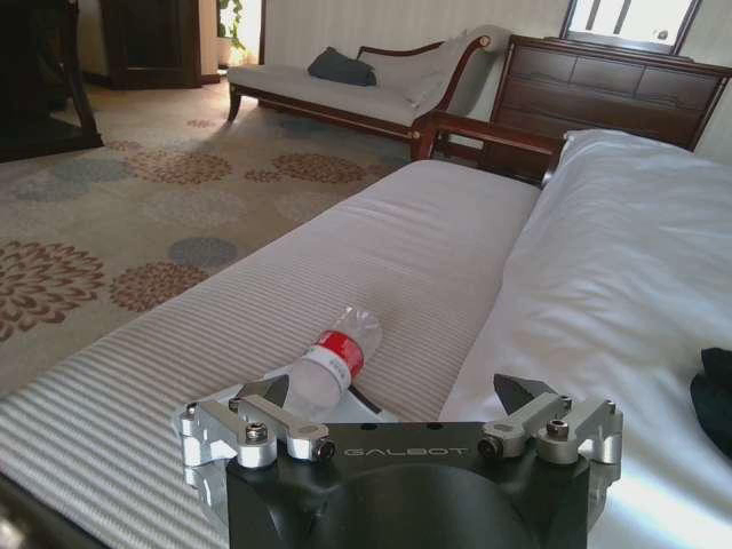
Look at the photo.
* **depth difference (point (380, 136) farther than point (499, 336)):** 300 cm
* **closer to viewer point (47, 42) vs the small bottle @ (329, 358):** the small bottle @ (329, 358)
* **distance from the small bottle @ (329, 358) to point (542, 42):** 276 cm
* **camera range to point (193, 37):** 402 cm
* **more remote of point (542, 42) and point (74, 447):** point (542, 42)
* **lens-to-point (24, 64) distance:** 234 cm
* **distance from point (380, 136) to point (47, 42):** 215 cm
